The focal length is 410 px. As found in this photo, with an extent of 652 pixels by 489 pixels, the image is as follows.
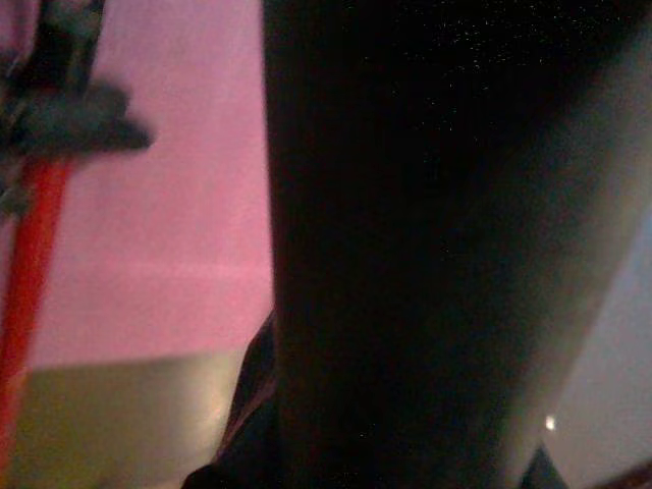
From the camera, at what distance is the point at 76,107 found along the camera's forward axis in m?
0.16

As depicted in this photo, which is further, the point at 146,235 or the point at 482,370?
the point at 146,235

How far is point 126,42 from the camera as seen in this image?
20.5 cm

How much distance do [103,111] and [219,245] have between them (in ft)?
0.50

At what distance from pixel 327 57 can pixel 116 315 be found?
324 mm

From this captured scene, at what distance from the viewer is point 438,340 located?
0.176 feet

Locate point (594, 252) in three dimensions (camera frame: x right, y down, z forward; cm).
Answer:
(3.5, 0.1, 5.2)

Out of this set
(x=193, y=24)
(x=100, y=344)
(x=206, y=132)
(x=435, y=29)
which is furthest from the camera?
(x=100, y=344)

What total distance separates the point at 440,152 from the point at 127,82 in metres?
0.22

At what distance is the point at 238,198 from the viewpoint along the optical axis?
0.29m

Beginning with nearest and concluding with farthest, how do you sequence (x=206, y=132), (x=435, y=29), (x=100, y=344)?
(x=435, y=29) < (x=206, y=132) < (x=100, y=344)

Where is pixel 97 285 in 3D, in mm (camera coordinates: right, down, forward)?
(-163, 32, 292)

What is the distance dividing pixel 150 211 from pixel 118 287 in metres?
0.07

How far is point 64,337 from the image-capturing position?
31.2cm

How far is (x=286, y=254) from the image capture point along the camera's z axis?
0.06 m

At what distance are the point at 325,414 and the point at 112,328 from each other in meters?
0.32

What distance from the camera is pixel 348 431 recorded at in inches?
2.36

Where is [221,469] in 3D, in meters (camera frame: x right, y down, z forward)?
(-0.016, 0.035, 0.062)

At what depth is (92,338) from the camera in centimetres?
32.2

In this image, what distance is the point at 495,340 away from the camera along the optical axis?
5.4 cm

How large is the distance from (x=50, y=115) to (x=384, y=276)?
153mm

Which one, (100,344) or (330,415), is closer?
(330,415)
